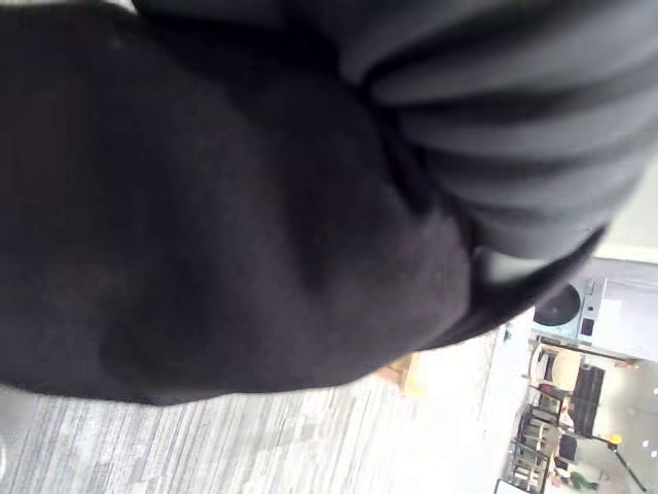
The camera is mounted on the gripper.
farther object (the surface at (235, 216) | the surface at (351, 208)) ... The surface at (235, 216)
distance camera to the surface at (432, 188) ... 2.5 inches
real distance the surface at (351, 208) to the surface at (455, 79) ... 1.1 inches
